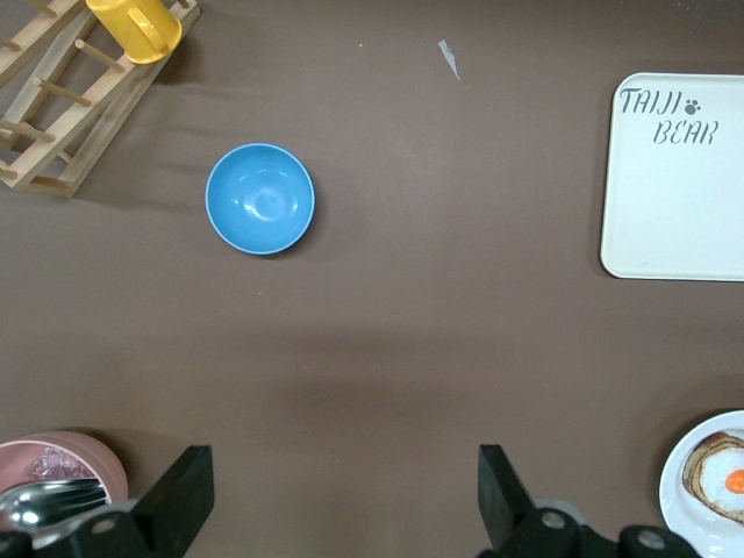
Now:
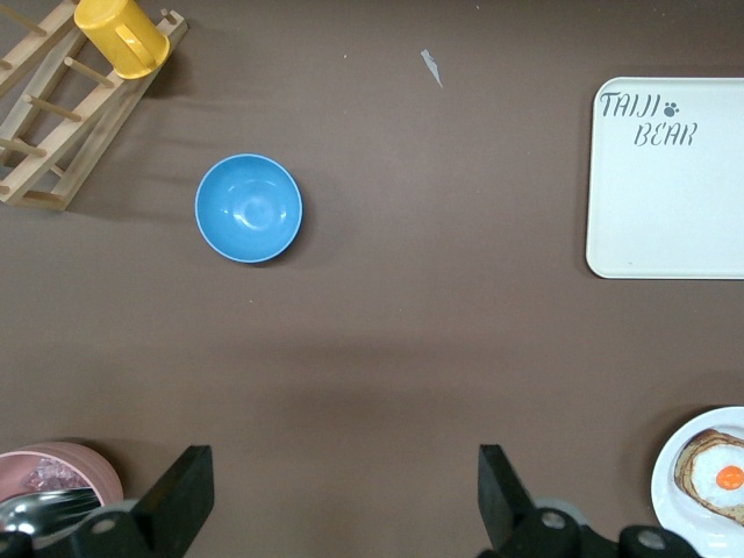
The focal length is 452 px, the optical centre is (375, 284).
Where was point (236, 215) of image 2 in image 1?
[246, 206]
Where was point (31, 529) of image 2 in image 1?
[35, 518]
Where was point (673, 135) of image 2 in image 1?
[693, 133]
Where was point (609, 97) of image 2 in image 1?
[629, 93]
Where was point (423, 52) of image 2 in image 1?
[441, 43]
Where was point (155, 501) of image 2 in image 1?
on the gripper
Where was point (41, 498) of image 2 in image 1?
[45, 487]
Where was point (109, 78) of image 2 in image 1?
[120, 62]
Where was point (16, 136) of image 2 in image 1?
[24, 120]
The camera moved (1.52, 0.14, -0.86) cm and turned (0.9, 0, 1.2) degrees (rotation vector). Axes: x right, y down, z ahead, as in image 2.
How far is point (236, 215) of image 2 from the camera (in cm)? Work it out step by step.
Match in image 1: (246, 206)
Lens distortion: small
Corrected for the turn = (246, 206) rotated by (-0.9, 0, -1.2) degrees = (245, 216)
Disparity in x = 245 − 236 = 9 px, too small to triangulate
Depth ≈ 60.1 cm
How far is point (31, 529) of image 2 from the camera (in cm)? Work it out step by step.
Match in image 1: (35, 518)
Lens distortion: small
Corrected for the turn = (35, 518) rotated by (-0.9, 0, -1.2) degrees = (37, 534)
Disparity in x = 37 − 31 = 6 px, too small to triangulate
Depth ≈ 59.5 cm
